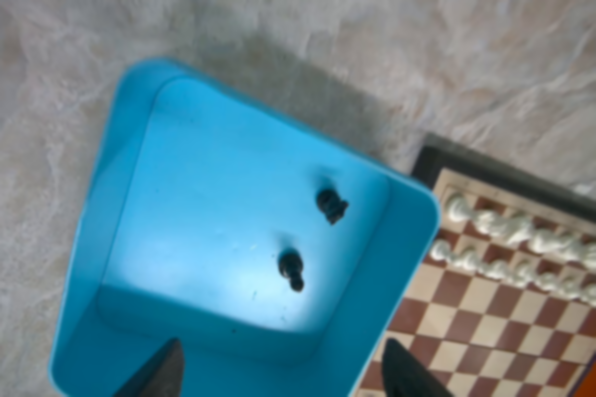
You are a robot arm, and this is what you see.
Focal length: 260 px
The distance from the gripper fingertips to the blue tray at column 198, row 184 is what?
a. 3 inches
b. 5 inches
b
